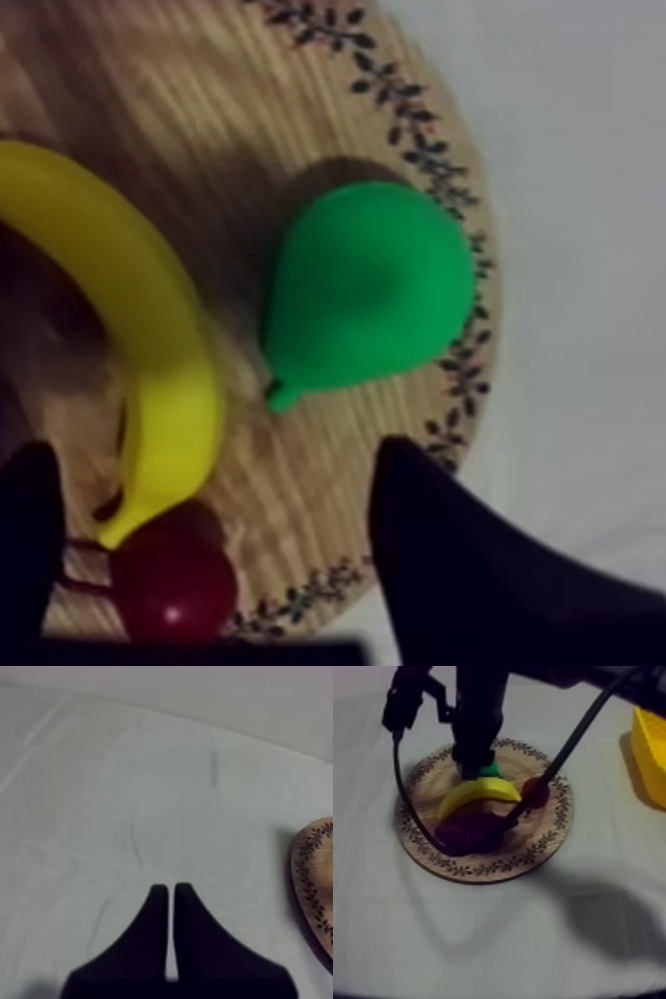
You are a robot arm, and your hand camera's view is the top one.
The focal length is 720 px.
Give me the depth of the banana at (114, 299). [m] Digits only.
0.203

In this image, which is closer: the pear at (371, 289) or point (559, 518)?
pear at (371, 289)

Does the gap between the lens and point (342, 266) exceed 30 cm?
No

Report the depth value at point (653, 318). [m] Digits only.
0.350

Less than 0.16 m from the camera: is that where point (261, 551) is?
No

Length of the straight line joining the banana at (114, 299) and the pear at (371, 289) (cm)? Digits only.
7.6

